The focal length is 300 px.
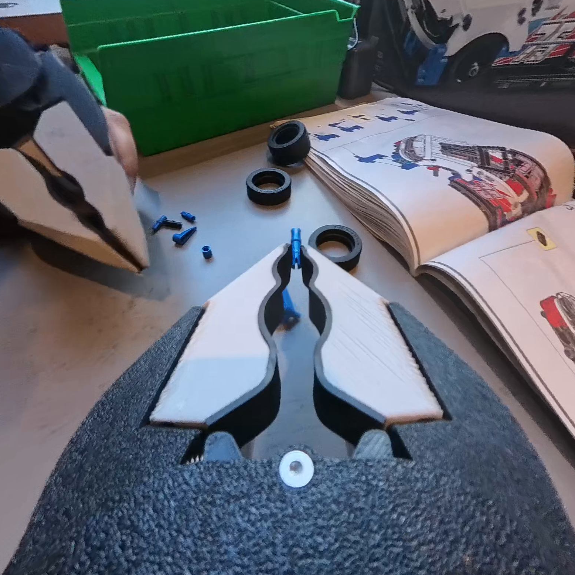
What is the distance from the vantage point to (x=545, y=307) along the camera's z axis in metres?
0.187

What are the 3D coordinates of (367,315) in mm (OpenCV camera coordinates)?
(25, 8, 92)

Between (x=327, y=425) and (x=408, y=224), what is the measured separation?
0.181m

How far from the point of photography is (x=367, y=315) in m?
0.092

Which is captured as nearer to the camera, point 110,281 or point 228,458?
point 228,458

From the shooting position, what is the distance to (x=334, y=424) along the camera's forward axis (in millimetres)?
75

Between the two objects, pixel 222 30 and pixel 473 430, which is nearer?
pixel 473 430

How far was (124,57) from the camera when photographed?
25.3 centimetres

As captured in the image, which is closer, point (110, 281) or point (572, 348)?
point (572, 348)

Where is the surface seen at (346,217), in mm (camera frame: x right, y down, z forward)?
(55, -65, 269)

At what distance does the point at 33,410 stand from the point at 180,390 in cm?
16.8

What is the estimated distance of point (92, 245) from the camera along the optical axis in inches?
6.49

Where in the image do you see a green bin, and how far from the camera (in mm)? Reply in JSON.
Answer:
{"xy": [213, 70], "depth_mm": 296}

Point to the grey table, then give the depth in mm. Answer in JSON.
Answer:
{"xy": [60, 346], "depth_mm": 202}

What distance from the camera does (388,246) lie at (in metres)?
0.248

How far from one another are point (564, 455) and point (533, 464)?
15.4 cm

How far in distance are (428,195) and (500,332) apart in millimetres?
116

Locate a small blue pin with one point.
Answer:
(295, 244)

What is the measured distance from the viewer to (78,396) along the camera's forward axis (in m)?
0.183

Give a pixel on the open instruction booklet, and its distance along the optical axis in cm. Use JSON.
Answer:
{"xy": [443, 177], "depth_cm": 23.9}

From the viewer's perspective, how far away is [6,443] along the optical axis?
0.170 metres
